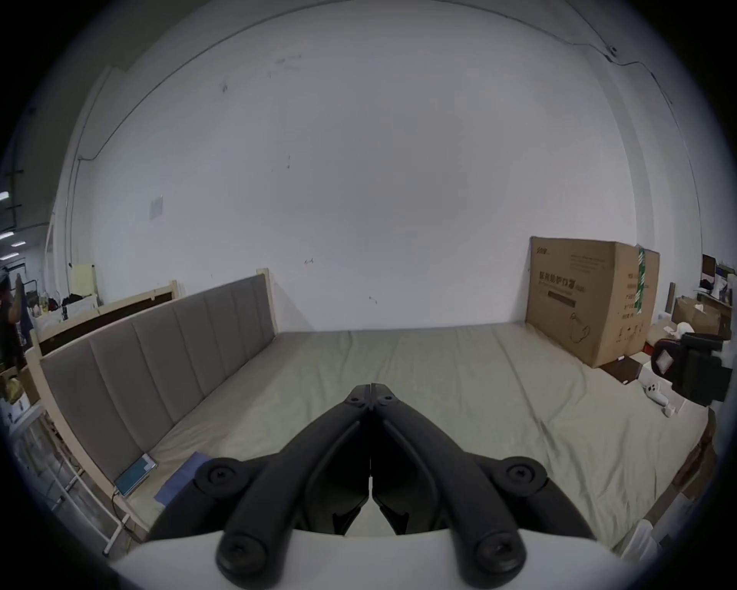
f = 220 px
<question>please estimate depth for the point at (x=362, y=212)
Give it in centimeters.</question>
<answer>105.3 cm.</answer>
<question>please estimate depth for the point at (x=518, y=307)
Give it in centimeters.</question>
<answer>109.5 cm.</answer>
<question>please estimate depth for the point at (x=533, y=140)
Give it in centimeters.</question>
<answer>83.5 cm.</answer>
<question>please estimate depth for the point at (x=427, y=317)
Give it in centimeters.</question>
<answer>114.9 cm.</answer>
